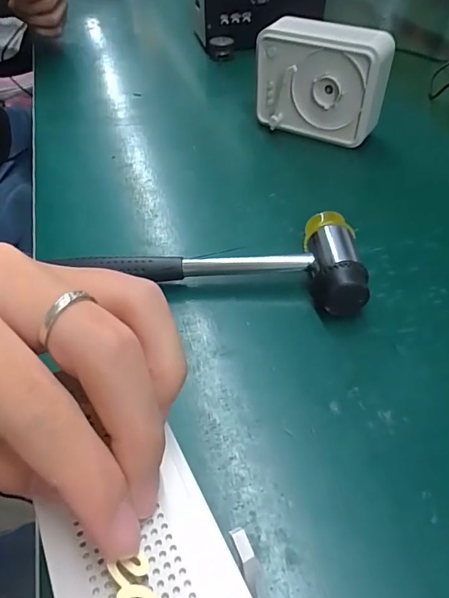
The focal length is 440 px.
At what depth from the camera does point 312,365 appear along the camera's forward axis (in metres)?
0.277

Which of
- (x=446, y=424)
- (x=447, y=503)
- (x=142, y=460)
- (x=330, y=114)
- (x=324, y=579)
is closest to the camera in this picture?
(x=142, y=460)

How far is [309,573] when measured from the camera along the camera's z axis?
0.197m

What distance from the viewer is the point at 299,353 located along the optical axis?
11.22 inches

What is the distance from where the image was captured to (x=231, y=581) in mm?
114

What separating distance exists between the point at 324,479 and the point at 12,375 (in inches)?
6.93

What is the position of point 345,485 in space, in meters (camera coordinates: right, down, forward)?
(0.061, 0.095, 0.223)

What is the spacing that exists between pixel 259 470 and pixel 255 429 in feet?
0.077

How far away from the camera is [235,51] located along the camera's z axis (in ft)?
2.136

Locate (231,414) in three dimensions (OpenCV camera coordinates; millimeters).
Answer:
(4, 66, 252)

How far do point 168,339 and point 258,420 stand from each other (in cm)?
14.0

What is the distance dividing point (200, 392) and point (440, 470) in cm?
13.4

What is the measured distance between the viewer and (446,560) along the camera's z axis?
0.200 meters

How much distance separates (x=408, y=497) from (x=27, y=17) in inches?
28.52

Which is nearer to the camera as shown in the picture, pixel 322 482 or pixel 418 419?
pixel 322 482

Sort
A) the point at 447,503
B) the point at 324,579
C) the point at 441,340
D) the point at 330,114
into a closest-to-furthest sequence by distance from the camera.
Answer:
the point at 324,579 < the point at 447,503 < the point at 441,340 < the point at 330,114

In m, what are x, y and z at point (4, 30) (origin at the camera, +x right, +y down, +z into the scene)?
(-0.698, -0.852, 1.395)

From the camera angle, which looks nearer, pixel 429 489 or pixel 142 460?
pixel 142 460

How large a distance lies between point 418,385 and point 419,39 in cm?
107.5

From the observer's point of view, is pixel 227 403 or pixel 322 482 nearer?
pixel 322 482

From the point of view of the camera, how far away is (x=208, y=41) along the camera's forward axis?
654 mm

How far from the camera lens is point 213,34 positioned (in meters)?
0.643

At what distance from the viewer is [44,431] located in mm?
99
